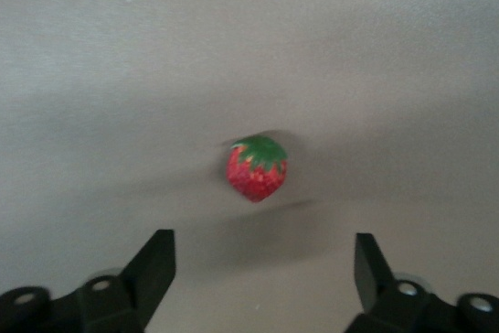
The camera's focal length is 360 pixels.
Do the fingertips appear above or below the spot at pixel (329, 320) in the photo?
Above
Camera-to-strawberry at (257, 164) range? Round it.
Approx. 7 inches
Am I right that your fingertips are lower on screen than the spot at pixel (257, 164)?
Yes
